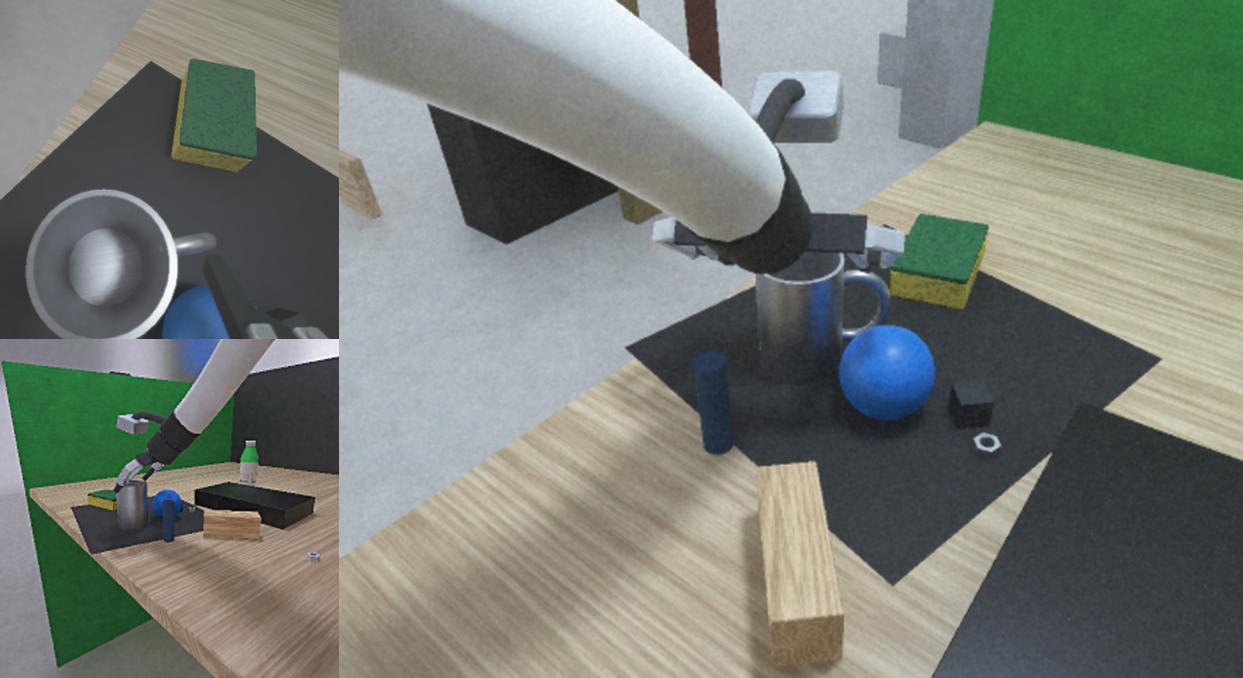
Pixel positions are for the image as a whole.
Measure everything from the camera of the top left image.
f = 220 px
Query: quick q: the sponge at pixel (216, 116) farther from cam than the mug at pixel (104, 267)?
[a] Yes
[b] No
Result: a
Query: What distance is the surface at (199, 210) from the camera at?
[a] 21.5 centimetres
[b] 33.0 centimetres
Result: a
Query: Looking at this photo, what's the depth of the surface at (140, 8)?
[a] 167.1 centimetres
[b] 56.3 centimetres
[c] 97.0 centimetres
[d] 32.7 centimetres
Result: a
